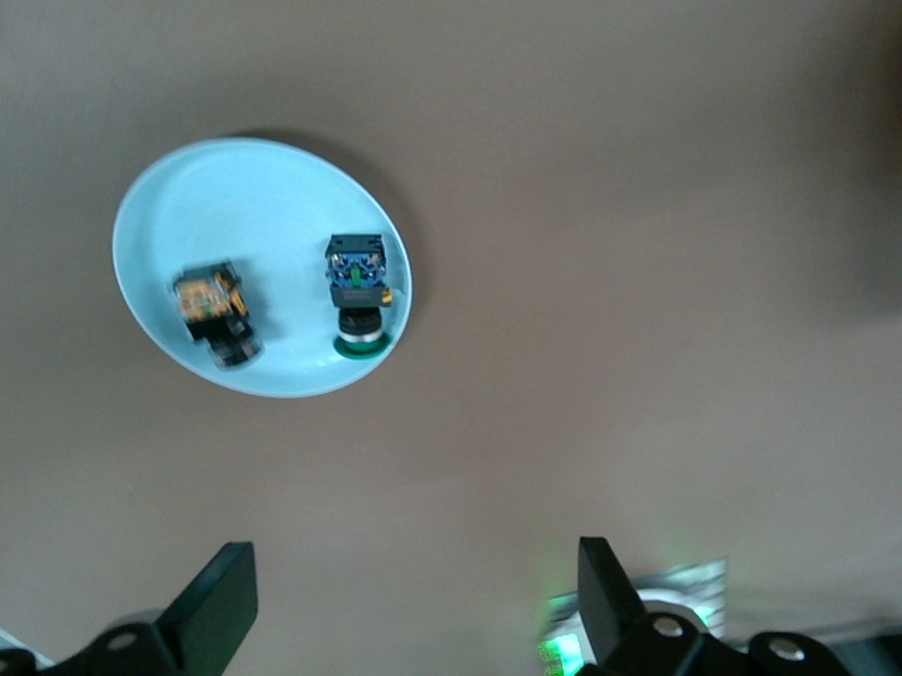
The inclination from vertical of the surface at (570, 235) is 90°.
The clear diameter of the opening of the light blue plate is 7 inches.
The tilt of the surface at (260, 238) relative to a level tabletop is 1°.
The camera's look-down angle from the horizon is 56°.
